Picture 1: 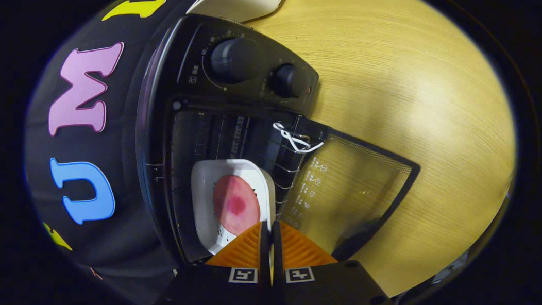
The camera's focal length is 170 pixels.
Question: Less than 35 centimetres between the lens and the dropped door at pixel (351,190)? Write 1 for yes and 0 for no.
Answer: 1

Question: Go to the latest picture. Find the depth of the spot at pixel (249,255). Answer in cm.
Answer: The spot at pixel (249,255) appears at a camera distance of 8.6 centimetres.

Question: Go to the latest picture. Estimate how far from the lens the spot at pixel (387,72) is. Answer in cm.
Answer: The z-distance from the camera to the spot at pixel (387,72) is 13.1 centimetres.

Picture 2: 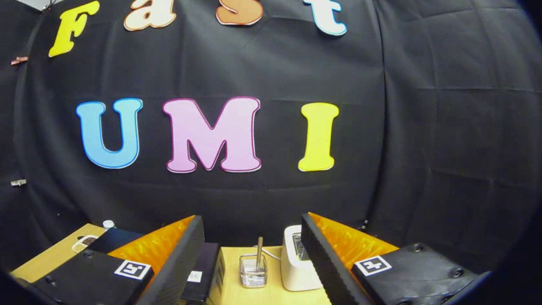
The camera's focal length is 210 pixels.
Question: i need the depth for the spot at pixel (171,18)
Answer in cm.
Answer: The camera is separated from the spot at pixel (171,18) by 59.7 centimetres.

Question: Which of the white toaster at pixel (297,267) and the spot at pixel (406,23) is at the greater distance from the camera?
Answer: Comparing the white toaster at pixel (297,267) with the spot at pixel (406,23), the object at greater depth is the spot at pixel (406,23).

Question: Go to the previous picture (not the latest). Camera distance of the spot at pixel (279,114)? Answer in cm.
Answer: The spot at pixel (279,114) is at a depth of 15.5 centimetres.

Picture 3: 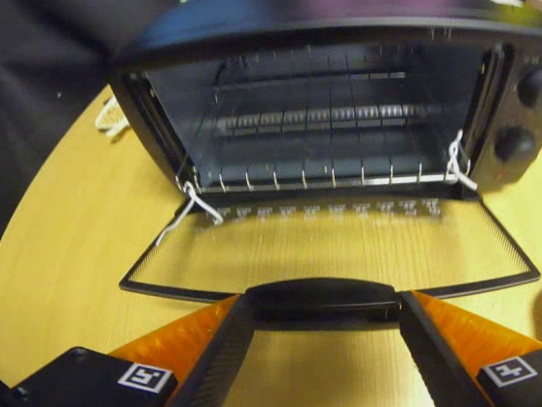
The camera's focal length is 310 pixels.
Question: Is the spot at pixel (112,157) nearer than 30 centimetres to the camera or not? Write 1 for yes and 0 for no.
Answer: 0

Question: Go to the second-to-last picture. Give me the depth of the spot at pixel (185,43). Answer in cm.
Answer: Relative to the camera, the spot at pixel (185,43) sits at a depth of 63.7 centimetres.

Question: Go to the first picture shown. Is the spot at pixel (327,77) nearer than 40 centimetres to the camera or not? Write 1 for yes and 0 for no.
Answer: 1

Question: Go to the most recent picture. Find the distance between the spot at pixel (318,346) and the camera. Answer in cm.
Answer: The picture puts the spot at pixel (318,346) at a depth of 23.2 centimetres.

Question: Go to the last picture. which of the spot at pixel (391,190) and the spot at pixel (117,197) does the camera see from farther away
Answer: Between the spot at pixel (391,190) and the spot at pixel (117,197), the one lying at greater depth is the spot at pixel (117,197).

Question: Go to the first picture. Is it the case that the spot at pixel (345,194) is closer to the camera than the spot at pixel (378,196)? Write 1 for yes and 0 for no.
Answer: 0

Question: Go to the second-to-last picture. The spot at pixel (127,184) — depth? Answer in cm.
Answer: The camera sees the spot at pixel (127,184) at a depth of 72.3 centimetres.

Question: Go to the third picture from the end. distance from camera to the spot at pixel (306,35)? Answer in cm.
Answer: The scene depth at the spot at pixel (306,35) is 19.3 centimetres.

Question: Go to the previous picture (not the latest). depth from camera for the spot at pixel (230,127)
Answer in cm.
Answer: Along the camera's viewing axis, the spot at pixel (230,127) is 75.6 centimetres out.

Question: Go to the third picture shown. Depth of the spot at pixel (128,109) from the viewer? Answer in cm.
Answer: The distance from the camera to the spot at pixel (128,109) is 20.7 centimetres.

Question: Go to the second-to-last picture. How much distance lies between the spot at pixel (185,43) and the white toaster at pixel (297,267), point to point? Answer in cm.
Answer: The real-world distance between the spot at pixel (185,43) and the white toaster at pixel (297,267) is approximately 90.9 centimetres.

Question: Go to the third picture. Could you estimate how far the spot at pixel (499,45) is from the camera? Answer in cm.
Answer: Along the camera's viewing axis, the spot at pixel (499,45) is 12.4 centimetres out.

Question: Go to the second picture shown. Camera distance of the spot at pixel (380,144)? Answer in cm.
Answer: The estimated depth of the spot at pixel (380,144) from the camera is 89.3 centimetres.

